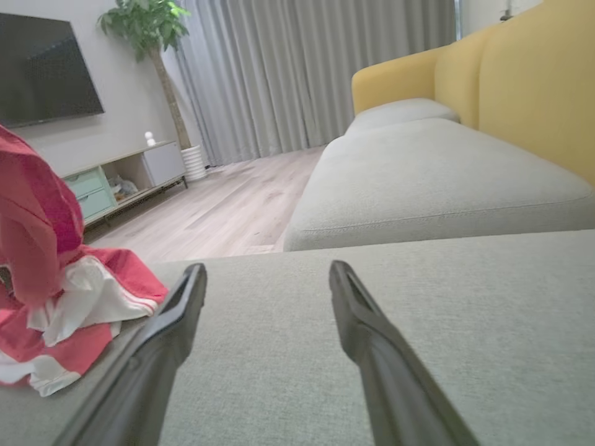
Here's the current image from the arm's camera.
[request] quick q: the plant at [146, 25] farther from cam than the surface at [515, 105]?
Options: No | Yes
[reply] Yes
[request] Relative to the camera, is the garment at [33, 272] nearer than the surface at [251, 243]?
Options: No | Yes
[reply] Yes
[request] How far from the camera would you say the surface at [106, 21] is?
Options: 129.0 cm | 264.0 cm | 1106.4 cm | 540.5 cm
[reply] 264.0 cm
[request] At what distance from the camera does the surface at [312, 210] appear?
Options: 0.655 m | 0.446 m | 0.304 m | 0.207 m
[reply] 0.655 m
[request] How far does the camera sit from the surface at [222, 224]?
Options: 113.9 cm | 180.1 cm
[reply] 180.1 cm
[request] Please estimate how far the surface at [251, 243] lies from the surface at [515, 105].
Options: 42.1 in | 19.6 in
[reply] 42.1 in
